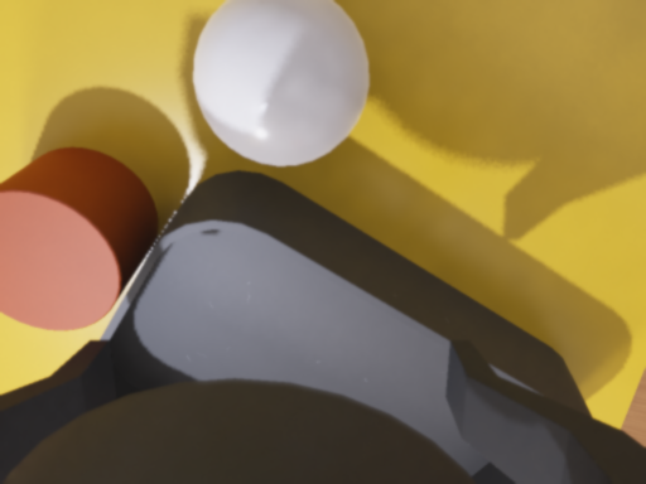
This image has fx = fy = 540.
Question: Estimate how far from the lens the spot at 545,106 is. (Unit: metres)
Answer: Approx. 0.144 metres

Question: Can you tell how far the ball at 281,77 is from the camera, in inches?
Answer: Approx. 4.1 inches

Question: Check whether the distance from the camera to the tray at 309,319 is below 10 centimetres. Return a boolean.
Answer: False

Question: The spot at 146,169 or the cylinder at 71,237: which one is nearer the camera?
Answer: The cylinder at 71,237

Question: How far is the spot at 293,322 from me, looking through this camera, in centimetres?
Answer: Approx. 17.9 centimetres

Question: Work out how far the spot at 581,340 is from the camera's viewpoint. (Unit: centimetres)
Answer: Approx. 18.1 centimetres

